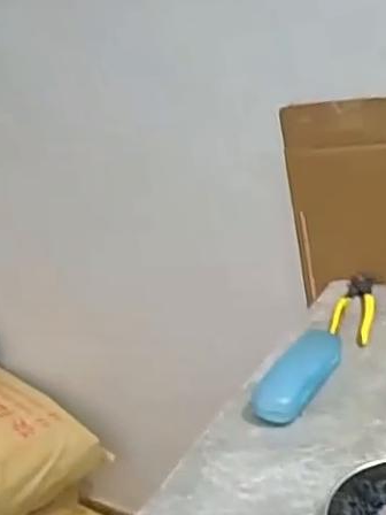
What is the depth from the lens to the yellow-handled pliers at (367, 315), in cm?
85.6
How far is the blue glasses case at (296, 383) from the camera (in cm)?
72.2
